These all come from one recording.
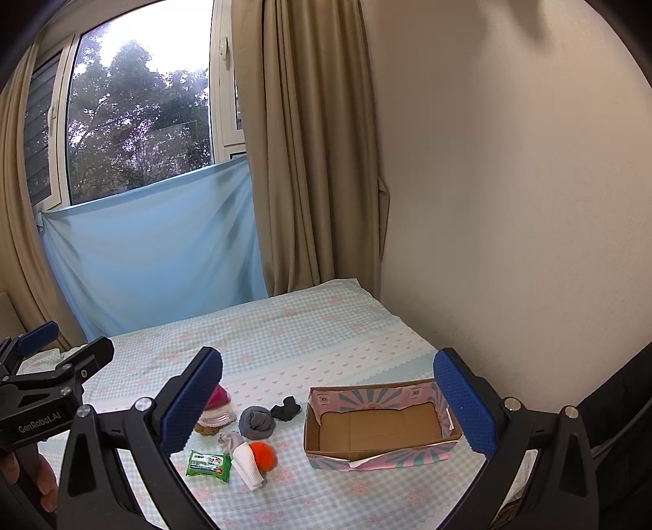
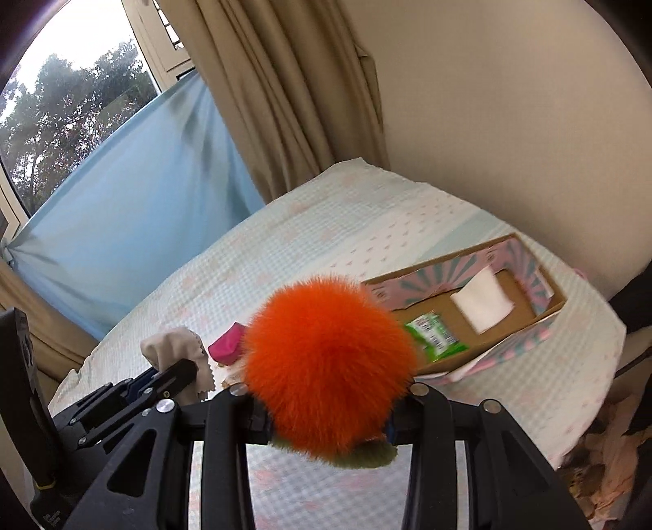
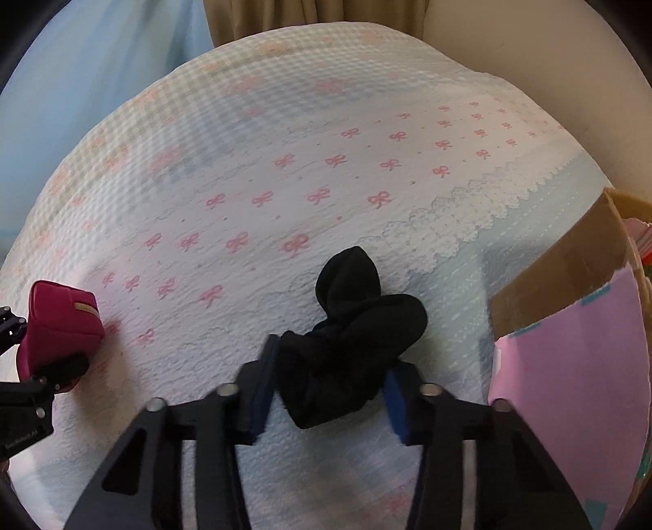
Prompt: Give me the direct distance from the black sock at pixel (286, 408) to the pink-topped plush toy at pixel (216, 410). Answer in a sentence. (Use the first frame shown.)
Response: The Euclidean distance from the black sock at pixel (286, 408) to the pink-topped plush toy at pixel (216, 410) measures 0.202 metres.

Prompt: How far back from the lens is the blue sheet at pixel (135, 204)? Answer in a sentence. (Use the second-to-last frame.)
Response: The blue sheet at pixel (135, 204) has a depth from the camera of 0.777 metres.

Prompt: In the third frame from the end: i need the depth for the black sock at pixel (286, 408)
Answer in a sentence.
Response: The scene depth at the black sock at pixel (286, 408) is 0.560 metres.

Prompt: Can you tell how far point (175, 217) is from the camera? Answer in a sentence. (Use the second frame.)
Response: The distance between the lens and point (175, 217) is 0.913 metres.

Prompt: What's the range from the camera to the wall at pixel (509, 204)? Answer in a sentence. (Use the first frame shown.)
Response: Looking through the camera, the wall at pixel (509, 204) is about 0.571 metres away.

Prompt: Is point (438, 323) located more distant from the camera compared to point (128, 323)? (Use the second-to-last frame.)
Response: no

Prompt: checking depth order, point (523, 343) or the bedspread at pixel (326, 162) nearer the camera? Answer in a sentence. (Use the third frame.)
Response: Weighing point (523, 343) against the bedspread at pixel (326, 162) for camera distance, the nearer is point (523, 343).

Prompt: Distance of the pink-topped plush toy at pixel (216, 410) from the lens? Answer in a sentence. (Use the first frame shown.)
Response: The scene depth at the pink-topped plush toy at pixel (216, 410) is 0.566 metres.

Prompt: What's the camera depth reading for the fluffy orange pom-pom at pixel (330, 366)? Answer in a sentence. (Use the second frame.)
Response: From where the picture was taken, the fluffy orange pom-pom at pixel (330, 366) is about 0.075 metres away.

